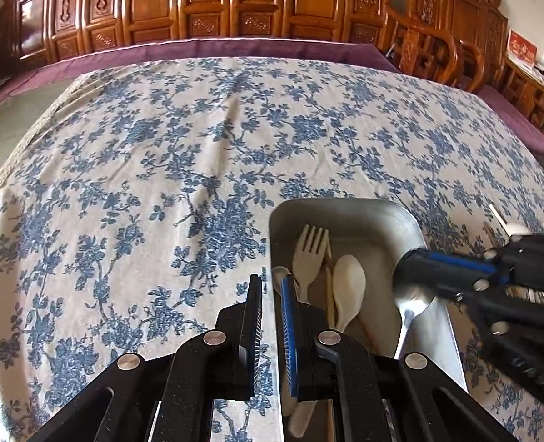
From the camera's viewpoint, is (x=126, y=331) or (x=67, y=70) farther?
(x=67, y=70)

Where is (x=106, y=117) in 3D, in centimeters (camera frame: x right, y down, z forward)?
(-26.2, -16.2, 36.5)

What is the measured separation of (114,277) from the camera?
0.21 meters

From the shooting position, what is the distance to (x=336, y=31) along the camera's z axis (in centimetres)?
99.4

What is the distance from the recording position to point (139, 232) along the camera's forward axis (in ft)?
0.80

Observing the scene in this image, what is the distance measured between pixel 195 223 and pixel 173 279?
0.06m

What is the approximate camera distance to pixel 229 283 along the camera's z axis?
22.3cm

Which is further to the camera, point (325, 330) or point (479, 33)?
point (479, 33)

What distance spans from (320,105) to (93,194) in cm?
34.9

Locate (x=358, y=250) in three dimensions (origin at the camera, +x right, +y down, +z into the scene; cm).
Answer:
(7.9, 2.8, 24.6)

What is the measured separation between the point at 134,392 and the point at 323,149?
1.075 ft

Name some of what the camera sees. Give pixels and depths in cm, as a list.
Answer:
- blue-floral tablecloth (136,187): 27.8 cm

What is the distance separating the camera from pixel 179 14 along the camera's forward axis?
2.935 ft

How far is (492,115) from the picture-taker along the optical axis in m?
0.53

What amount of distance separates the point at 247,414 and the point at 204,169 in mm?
244

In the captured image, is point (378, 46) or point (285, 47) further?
point (378, 46)

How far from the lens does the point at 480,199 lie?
313 millimetres

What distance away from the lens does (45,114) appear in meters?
0.37
